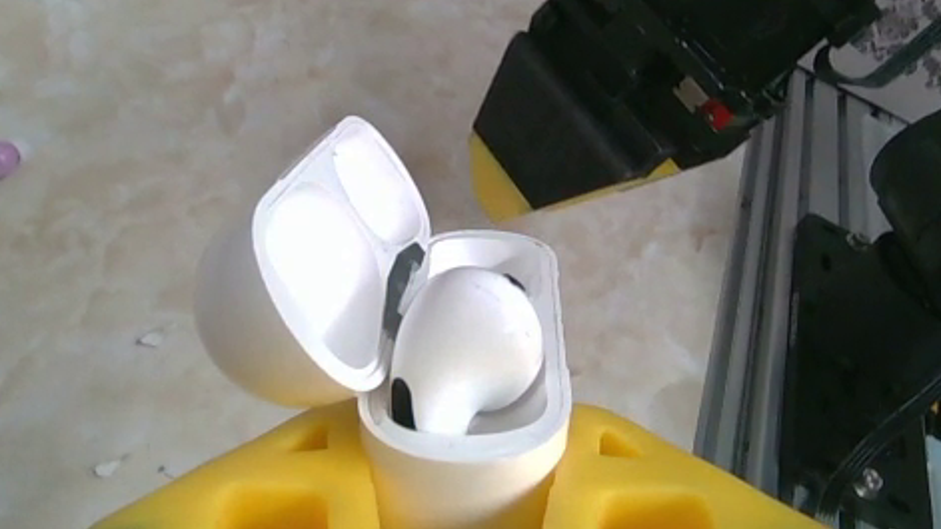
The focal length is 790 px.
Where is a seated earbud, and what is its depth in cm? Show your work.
Location: (466, 342)
Edges: (394, 351), (542, 351)
Apparent span = 542 - 394 = 148 px
Actual span ≈ 1.5 cm
Depth = focal length × actual span / apparent span = 790 × 1.5 / 148 = 8.0 cm
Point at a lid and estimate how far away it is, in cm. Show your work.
Location: (324, 260)
Edges: (256, 205), (386, 341)
Apparent span = √((386 - 256)² + (341 - 205)²) = 188 px
Actual span ≈ 2.0 cm
Depth = focal length × actual span / apparent span = 790 × 2.0 / 188 = 8.4 cm
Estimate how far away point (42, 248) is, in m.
0.309
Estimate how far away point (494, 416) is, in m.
0.078
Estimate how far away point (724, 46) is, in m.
0.246
